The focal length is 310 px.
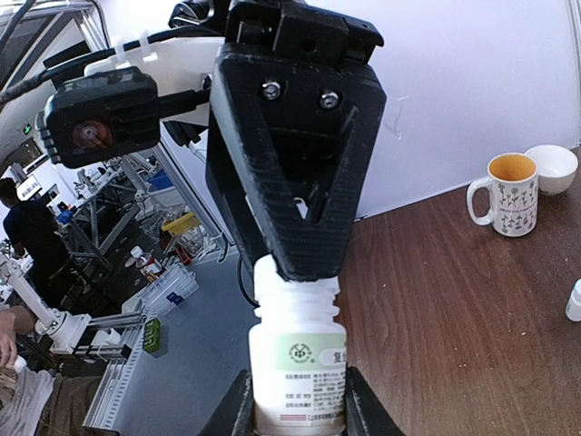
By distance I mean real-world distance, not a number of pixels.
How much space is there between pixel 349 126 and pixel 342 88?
0.014m

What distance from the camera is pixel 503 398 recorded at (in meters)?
0.267

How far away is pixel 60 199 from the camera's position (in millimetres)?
2734

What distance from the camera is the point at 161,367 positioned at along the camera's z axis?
0.555 meters

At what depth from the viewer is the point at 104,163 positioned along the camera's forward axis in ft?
11.752

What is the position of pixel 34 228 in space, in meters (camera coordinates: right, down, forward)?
(-2.225, 0.107, 1.972)

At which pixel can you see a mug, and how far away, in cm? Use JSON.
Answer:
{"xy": [512, 193], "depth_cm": 38.8}

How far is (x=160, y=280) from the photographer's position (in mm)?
714

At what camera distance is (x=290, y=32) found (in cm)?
9.7

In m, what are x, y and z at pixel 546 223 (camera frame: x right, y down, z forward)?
(0.445, 0.014, 0.419)

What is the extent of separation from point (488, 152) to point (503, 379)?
51.5 centimetres

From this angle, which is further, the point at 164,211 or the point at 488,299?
the point at 164,211

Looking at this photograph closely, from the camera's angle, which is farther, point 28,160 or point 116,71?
point 28,160

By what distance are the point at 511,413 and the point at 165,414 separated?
1.797ft

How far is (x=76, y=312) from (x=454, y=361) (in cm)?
327.1

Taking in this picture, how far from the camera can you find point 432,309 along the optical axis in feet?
1.384

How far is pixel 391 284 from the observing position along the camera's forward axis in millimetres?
496

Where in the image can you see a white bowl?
[549, 169]

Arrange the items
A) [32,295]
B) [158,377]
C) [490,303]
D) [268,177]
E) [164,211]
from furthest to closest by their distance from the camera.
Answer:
1. [164,211]
2. [32,295]
3. [158,377]
4. [490,303]
5. [268,177]
